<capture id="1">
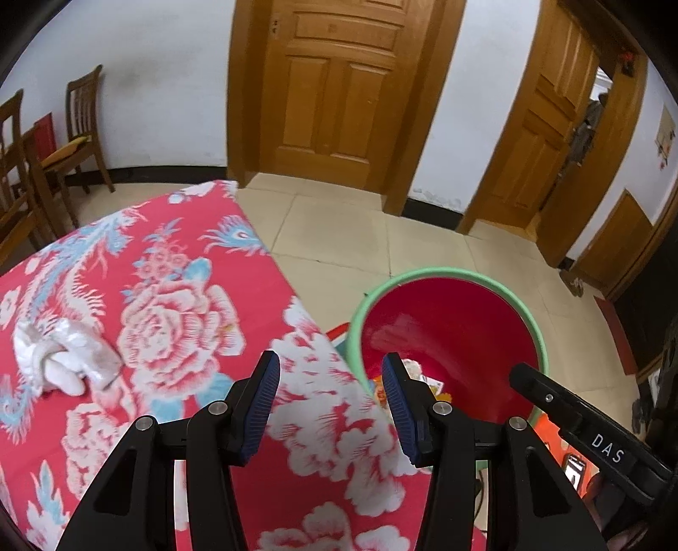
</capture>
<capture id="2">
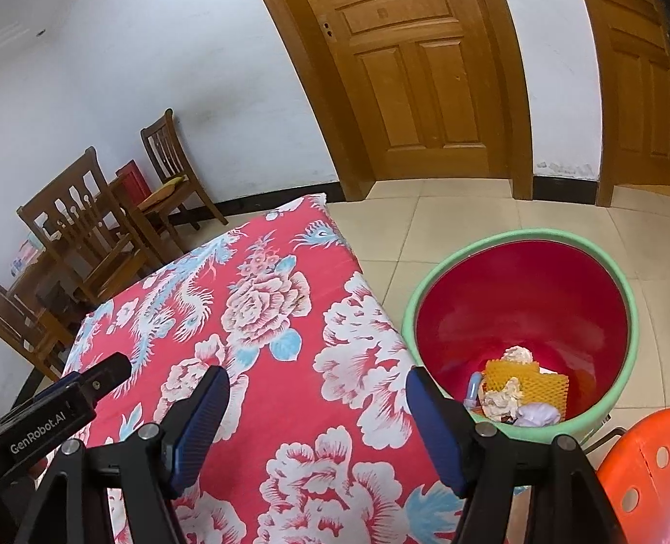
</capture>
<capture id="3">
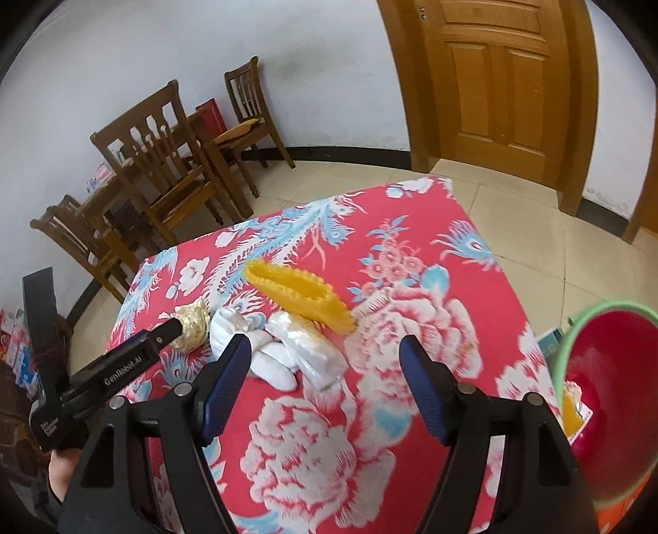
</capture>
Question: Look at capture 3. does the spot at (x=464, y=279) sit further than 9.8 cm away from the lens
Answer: yes

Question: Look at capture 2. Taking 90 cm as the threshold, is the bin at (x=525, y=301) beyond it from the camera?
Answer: no

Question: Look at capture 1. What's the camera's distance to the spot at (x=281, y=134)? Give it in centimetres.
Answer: The depth is 127.7 cm.

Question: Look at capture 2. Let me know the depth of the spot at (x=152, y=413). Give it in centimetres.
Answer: It's about 25.1 cm away.

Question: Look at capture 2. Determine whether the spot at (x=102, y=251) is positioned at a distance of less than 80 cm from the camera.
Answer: no

